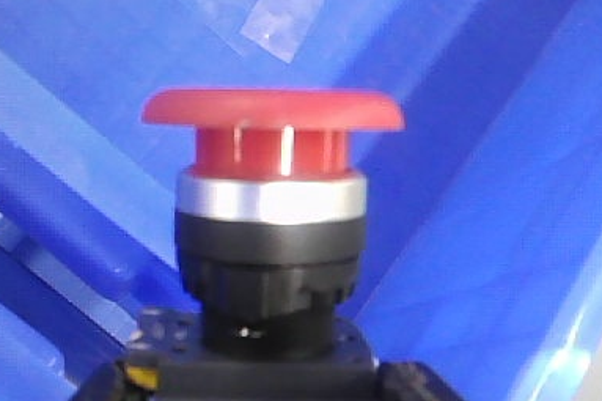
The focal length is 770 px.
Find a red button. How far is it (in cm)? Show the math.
Location: (258, 134)
Edge pixels: (272, 178), (273, 90)
Size in pixels = √((273 − 272)² + (178 − 90)²) = 88 px
Physical size ≈ 1.2 cm
Distance from the camera = focal length × physical size / size in pixels = 770 × 1.2 / 88 = 10.5 cm
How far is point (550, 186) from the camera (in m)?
0.29
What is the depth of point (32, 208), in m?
0.20
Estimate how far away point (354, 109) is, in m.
0.10
